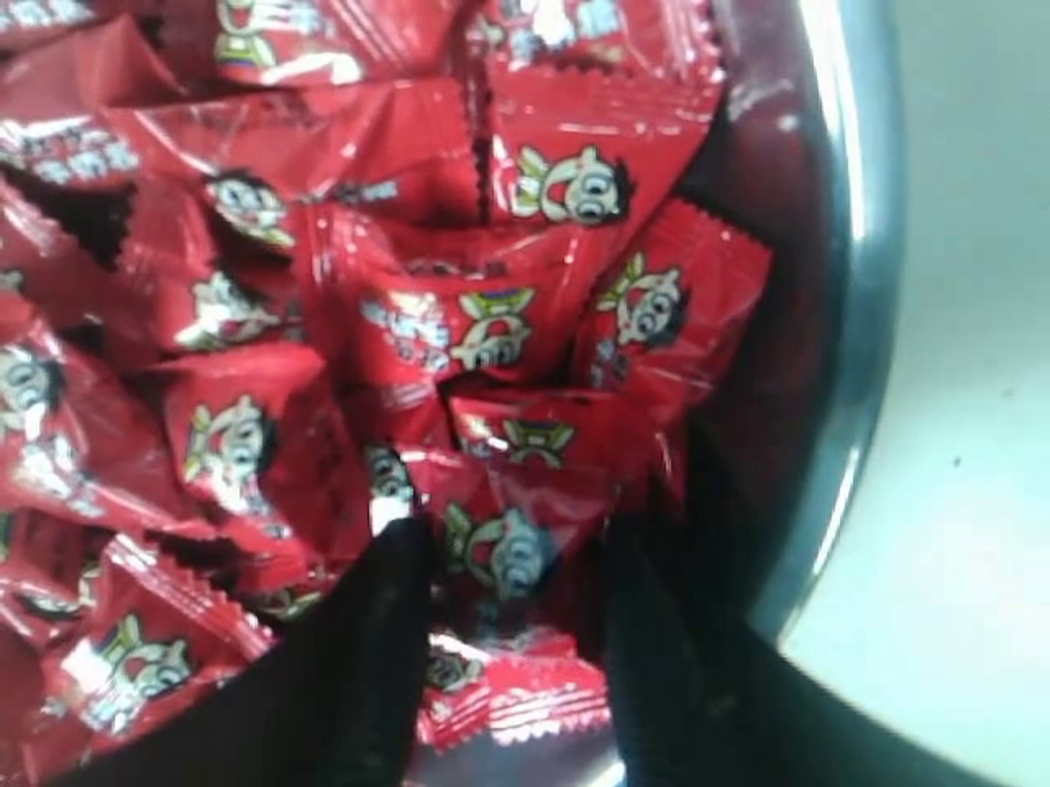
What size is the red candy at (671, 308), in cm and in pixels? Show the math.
True span ≈ 2.7 cm
Edge pixels: (627, 397), (716, 219)
Span in the image = √((716 − 627)² + (397 − 219)²) = 199 px
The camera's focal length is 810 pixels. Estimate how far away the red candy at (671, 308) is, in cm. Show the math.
Depth = focal length × true span / span in the image = 810 × 2.7 / 199 = 11.0 cm
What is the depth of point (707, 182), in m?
0.114
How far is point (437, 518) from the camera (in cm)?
11.1
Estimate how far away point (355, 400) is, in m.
0.120
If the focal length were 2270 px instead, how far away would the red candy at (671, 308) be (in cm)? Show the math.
Depth = focal length × true span / span in the image = 2270 × 2.7 / 199 = 30.8 cm
